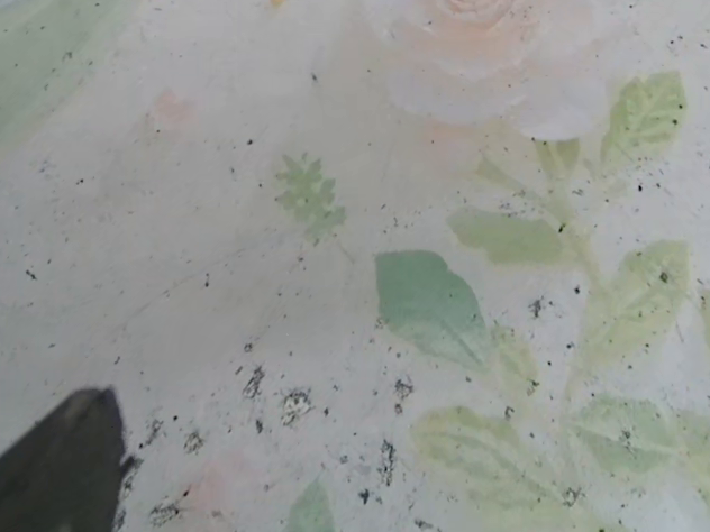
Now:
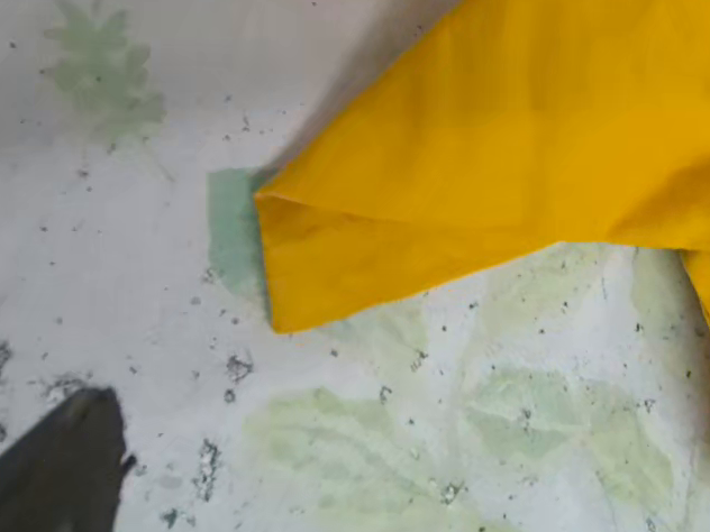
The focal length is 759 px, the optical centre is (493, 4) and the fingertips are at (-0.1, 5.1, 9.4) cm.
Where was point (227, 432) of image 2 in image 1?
[398, 435]
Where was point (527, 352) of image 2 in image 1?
[620, 384]
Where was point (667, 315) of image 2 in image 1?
out of view
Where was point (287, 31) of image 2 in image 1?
[418, 161]
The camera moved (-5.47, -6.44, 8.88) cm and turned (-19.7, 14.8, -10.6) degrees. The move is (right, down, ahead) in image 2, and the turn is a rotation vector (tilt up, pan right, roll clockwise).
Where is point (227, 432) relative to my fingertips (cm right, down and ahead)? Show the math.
In image 1: (398, 435)
Lens distortion: small
Without the rotation = (398, 435) rotated by (19.7, -14.8, 10.6) degrees = (158, 115)
Disparity in y = 115 - 432 = -317 px
Pixels from centre = 115 - 4 = 111 px
Depth = (focal length · move down - pixels from centre · move ahead) / disparity = (759 · (-6.44) - 111 · 8.88) / (-317) = (-4887.96 - 985.68) / (-317) = -5873.64 / (-317) = 18.5 cm
Right of the camera ≈ -6.5 cm
Down from the camera ≈ 9.8 cm
From the fingertips = (right, down, depth) - fingertips = (-6.5, 9.8, 18.5) - (-0.1, 5.1, 9.4) = (-6.4, 4.7, 9.1) cm
Between the fingers? no
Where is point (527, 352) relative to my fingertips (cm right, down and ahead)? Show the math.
In image 1: (620, 384)
Lens distortion: small
Without the rotation = (620, 384) rotated by (19.7, -14.8, 10.6) degrees = (377, 93)
Disparity in y = 93 - 352 = -259 px
Pixels from centre = 93 - 4 = 89 px
Depth = (focal length · move down - pixels from centre · move ahead) / disparity = (759 · (-6.44) - 89 · 8.88) / (-259) = (-4887.96 - 790.32) / (-259) = -5678.28 / (-259) = 21.9 cm
Right of the camera ≈ 1.0 cm
Down from the camera ≈ 9.4 cm
From the fingertips = (right, down, depth) - fingertips = (1.0, 9.4, 21.9) - (-0.1, 5.1, 9.4) = (1.1, 4.3, 12.5) cm
Between the fingers? no
